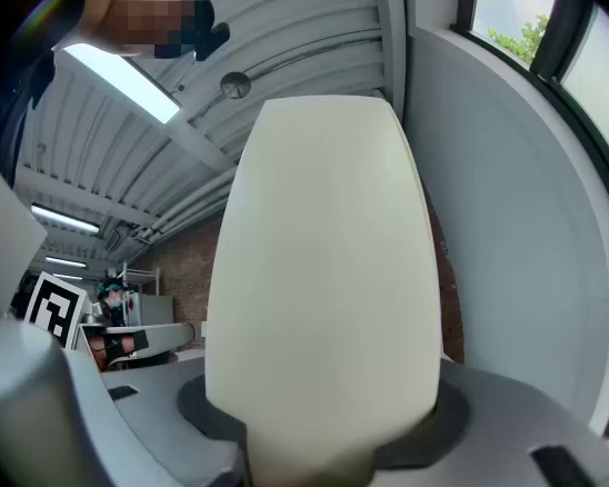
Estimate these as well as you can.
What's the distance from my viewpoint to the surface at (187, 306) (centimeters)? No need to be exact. Somewhere near 202 cm.
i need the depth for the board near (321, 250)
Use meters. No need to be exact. Roughly 0.06 m from the viewpoint.
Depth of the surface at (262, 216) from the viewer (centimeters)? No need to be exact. 7 cm from the camera.
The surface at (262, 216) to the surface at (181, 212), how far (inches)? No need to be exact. About 106 in.
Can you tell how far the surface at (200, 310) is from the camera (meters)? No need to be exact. I'd say 1.90 m.
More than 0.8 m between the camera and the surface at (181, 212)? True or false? True.
